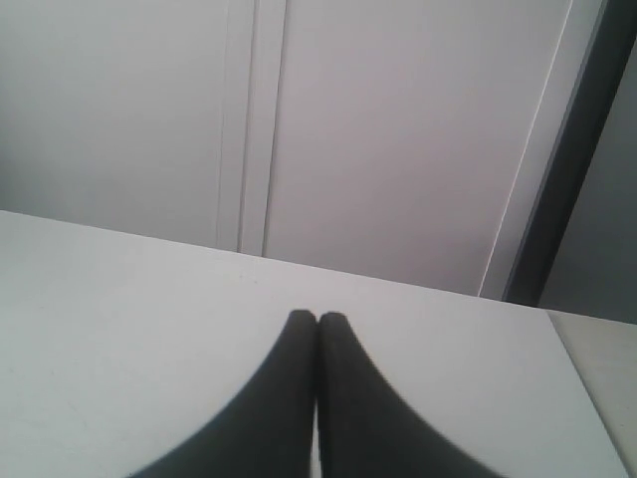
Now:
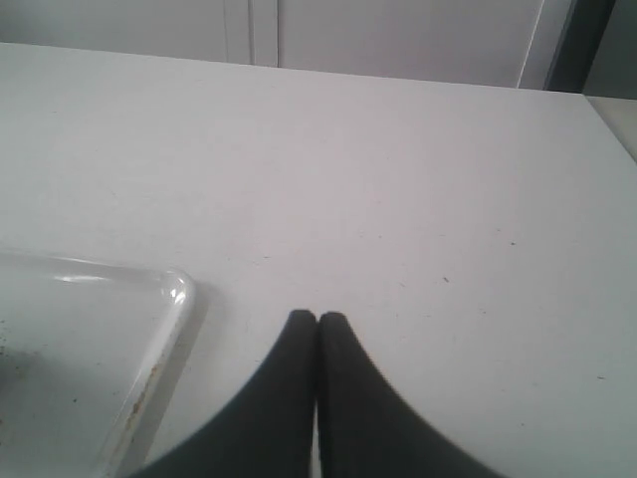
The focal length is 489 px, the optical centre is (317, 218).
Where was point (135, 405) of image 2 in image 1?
out of view
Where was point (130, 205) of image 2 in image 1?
[99, 440]
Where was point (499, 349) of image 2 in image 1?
out of view
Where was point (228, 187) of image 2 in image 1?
[198, 418]
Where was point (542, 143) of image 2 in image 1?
[503, 371]
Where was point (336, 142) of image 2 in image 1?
hidden
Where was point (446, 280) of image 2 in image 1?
out of view
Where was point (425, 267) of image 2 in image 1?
out of view
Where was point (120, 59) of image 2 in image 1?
[114, 240]
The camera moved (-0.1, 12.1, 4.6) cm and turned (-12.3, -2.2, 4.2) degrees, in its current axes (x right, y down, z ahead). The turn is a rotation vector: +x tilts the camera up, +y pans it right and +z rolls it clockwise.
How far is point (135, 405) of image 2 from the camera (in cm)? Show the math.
In image 1: out of view, so can't triangulate
Depth by eye ≈ 26.5 cm
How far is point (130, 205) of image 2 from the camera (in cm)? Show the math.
In image 1: (99, 440)
Lens distortion: small
With the camera's turn undone = (99, 440) rotated by (12.3, 2.2, -4.2) degrees = (147, 334)
Disparity in y = 334 - 205 = 129 px
Pixels from centre = 334 - 218 = 116 px
Depth = (focal length · move down - pixels from centre · move ahead) / disparity = (489 · 12.1 - 116 · 4.6) / 129 = (5916.9 - 533.6) / 129 = 5383.3 / 129 = 41.7 cm
